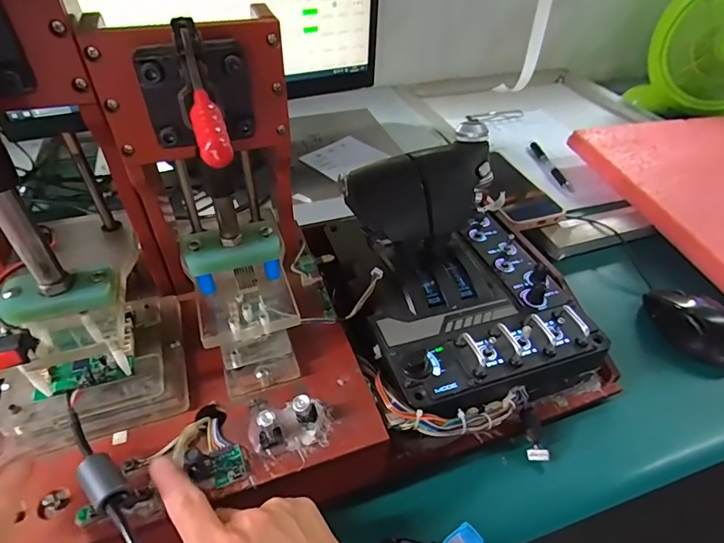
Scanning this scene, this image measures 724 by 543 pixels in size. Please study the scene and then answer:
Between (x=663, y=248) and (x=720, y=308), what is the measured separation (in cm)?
11.2

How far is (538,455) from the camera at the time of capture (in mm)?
347

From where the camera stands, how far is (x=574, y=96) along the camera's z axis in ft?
2.95

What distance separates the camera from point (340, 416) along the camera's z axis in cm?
29.2

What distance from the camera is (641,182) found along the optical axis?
57.3 centimetres

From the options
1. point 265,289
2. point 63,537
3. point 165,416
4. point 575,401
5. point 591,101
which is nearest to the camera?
point 63,537

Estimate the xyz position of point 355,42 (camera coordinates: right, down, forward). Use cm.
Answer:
(-1.0, -33.9, 64.5)

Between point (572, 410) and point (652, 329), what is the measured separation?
0.515 ft

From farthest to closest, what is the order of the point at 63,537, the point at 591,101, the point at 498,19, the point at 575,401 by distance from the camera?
the point at 591,101, the point at 498,19, the point at 575,401, the point at 63,537

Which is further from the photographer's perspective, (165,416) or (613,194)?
(613,194)

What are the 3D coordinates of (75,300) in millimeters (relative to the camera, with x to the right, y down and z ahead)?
(-175, 18, 267)

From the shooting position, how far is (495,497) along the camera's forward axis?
0.33 metres

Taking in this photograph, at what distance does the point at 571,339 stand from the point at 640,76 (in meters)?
0.77

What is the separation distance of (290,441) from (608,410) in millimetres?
285

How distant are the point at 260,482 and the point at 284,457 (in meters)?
0.02

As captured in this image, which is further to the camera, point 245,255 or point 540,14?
point 540,14

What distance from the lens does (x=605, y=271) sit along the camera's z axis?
532 mm

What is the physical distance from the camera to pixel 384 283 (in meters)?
0.39

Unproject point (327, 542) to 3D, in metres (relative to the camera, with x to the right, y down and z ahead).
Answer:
(-0.018, 0.144, 0.232)

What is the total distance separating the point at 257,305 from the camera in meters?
0.31

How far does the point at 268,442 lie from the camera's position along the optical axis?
273 millimetres

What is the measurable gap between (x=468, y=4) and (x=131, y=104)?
0.75 meters

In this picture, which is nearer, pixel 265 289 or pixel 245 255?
pixel 245 255
